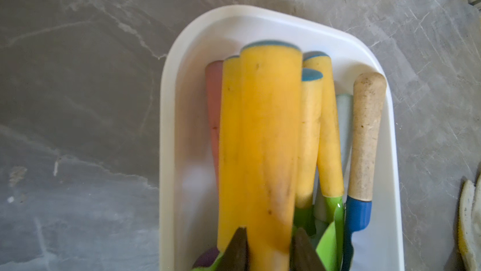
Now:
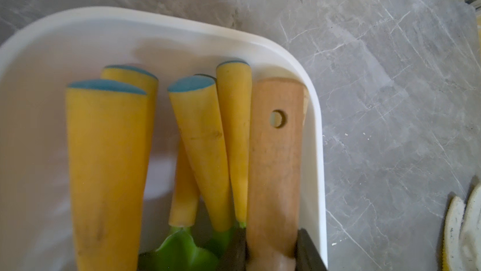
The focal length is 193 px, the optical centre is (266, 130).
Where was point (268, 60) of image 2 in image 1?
[349, 55]
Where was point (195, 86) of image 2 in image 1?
[312, 76]
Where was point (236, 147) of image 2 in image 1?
[325, 132]
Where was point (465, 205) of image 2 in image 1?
[475, 188]
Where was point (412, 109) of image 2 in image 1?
[432, 102]
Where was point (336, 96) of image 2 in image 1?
hidden
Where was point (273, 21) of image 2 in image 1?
[324, 19]
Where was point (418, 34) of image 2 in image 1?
[436, 33]
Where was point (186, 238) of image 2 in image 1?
hidden
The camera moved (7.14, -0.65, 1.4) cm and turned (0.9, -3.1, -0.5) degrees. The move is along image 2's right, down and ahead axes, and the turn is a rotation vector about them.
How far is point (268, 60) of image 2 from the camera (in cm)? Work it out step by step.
Same point in image 1: (349, 55)
Lens distortion: small, but non-square pixels can throw off triangulation
Depth ≈ 13.2 cm
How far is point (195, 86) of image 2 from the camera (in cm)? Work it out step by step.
Same point in image 1: (312, 76)
Lens distortion: small
With the camera's turn undone = (312, 76) rotated by (-0.9, 3.1, 0.5) degrees = (323, 79)
Parallax in x = 323 − 195 = 128 px
Pixels from centre = 323 − 266 = 57 px
Depth = (focal length × move right − pixels from centre × move ahead) / parallax = (193 × 7.14 − 57 × 1.4) / 128 = (1378.02 − 79.8) / 128 = 1298.22 / 128 = 10.1 cm
